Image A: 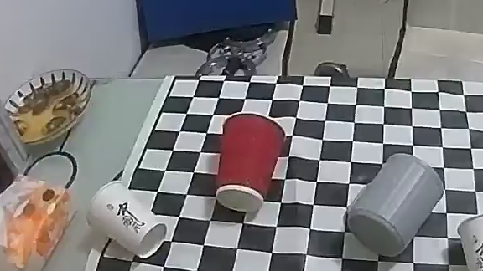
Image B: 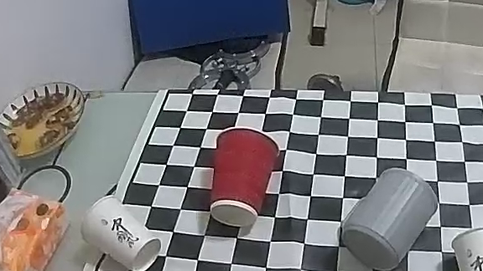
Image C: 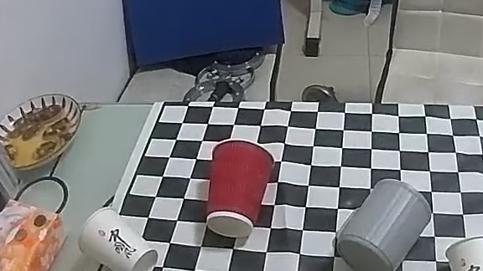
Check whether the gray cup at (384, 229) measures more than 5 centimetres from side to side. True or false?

true

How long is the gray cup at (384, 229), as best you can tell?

approximately 12.2 centimetres

